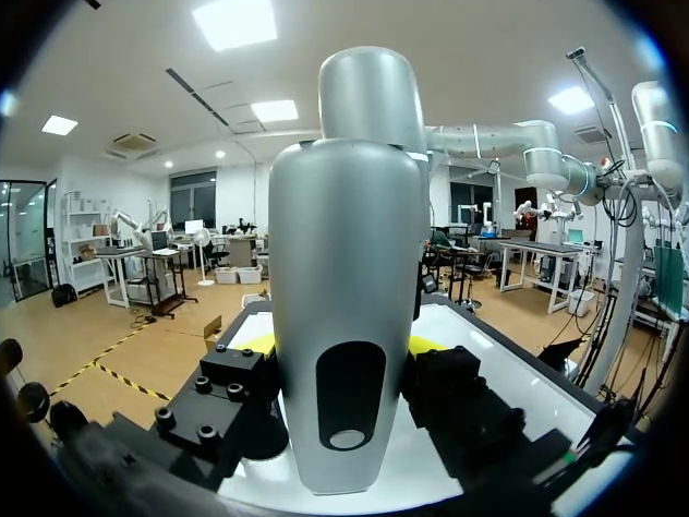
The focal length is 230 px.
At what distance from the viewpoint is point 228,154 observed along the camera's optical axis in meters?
4.095

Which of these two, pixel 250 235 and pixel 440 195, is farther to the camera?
pixel 440 195

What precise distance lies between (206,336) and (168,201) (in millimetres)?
5508

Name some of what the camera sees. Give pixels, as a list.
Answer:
- silver-white cylindrical probe (349, 290)

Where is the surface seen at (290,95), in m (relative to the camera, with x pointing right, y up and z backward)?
(-0.676, 2.030, -2.299)

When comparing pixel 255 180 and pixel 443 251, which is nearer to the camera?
pixel 443 251

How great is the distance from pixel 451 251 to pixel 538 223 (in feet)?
13.716

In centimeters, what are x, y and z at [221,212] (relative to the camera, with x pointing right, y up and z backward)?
(-303.2, 112.4, -505.0)

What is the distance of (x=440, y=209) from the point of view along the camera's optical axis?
15.867 feet

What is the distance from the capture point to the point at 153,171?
392.3 cm

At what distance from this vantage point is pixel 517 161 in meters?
4.053

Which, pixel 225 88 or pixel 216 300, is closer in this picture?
pixel 225 88

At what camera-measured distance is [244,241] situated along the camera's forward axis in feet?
12.636

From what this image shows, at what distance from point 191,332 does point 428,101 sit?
3.928 m

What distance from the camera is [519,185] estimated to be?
4388 millimetres

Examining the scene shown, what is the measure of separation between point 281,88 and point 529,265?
5727mm

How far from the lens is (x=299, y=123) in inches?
126.31

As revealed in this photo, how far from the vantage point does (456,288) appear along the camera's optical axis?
2.944 meters
